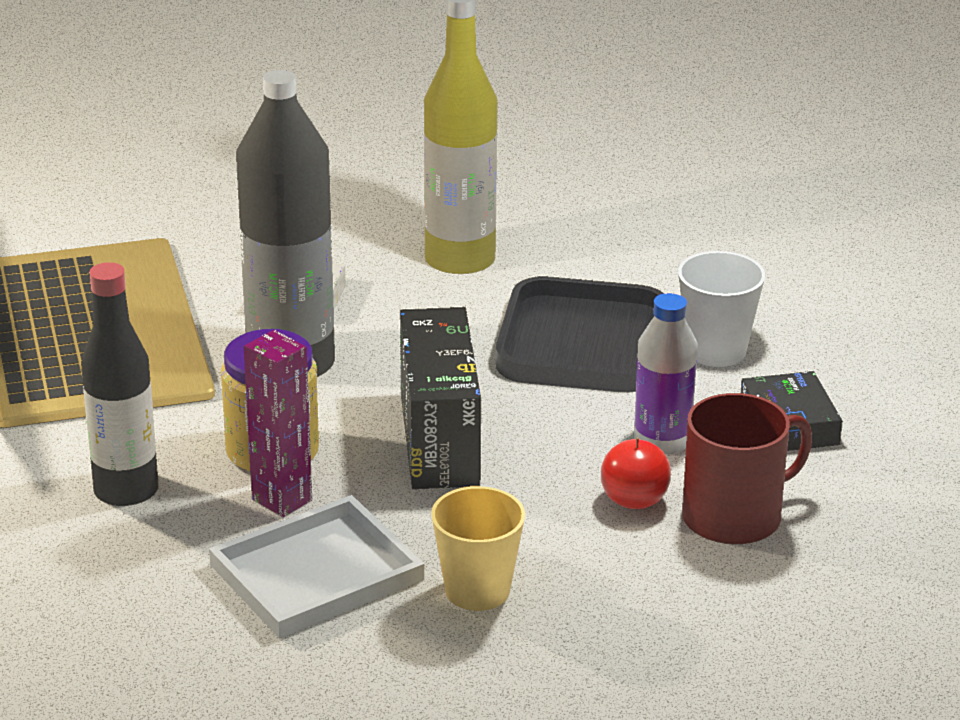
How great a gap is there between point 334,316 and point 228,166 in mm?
352

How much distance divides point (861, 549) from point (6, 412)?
32.11 inches

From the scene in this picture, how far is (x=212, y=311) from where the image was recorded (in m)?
2.500

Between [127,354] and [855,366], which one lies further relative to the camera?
[855,366]

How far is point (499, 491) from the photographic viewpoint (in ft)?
6.874

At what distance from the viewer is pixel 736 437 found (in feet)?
7.263

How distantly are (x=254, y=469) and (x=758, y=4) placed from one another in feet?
4.069

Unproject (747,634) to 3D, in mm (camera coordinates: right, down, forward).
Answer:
(227, 233, 2065)

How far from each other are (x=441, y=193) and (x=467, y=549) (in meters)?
0.583

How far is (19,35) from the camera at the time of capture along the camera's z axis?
3055mm

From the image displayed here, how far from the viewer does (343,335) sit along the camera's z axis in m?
2.463

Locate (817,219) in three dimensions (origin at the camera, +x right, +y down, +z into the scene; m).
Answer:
(0.371, -0.155, 2.672)

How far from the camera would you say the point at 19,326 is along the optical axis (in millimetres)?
2448

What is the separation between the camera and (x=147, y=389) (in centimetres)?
216.9

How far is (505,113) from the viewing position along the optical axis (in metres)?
2.883

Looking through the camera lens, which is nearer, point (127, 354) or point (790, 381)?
point (127, 354)

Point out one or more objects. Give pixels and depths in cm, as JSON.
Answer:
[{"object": "box", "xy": [440, 398], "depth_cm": 218.9}, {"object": "bottle", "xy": [286, 221], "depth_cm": 229.0}]

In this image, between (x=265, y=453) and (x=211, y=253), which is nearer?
(x=265, y=453)
